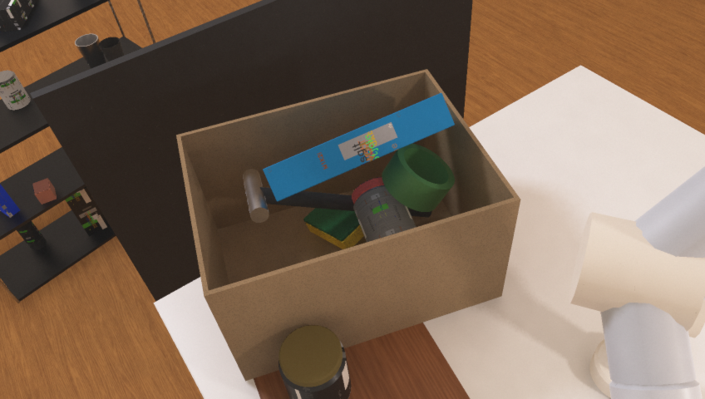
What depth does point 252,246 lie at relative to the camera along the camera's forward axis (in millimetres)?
992

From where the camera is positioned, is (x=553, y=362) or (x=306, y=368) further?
(x=553, y=362)

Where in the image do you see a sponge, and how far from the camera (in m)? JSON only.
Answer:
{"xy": [335, 226], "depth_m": 0.941}

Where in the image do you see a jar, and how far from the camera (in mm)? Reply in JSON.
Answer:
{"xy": [314, 364], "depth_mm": 723}

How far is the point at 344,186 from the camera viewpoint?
1.048 m

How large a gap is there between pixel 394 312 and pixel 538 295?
233 millimetres

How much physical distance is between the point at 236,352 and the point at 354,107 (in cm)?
41.1

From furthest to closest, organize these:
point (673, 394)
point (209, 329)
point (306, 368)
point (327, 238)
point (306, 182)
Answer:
1. point (327, 238)
2. point (209, 329)
3. point (306, 182)
4. point (306, 368)
5. point (673, 394)

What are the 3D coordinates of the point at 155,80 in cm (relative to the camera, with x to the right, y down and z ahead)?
(-37.2, -22.5, 110.3)

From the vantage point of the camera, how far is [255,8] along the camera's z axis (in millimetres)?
1136

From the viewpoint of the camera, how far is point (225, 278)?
0.913 meters

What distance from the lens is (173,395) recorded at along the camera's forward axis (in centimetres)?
181.2

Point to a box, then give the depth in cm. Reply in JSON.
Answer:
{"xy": [358, 147], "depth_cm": 76.9}

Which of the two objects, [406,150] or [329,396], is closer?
[329,396]

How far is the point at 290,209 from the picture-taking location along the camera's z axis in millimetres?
1042

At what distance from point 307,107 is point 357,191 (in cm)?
15.2

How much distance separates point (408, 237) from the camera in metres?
0.711

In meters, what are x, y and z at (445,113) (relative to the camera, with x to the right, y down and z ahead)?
(0.123, -0.114, 0.777)

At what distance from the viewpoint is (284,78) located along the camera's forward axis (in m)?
1.279

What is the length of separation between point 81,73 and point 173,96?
17.1 cm
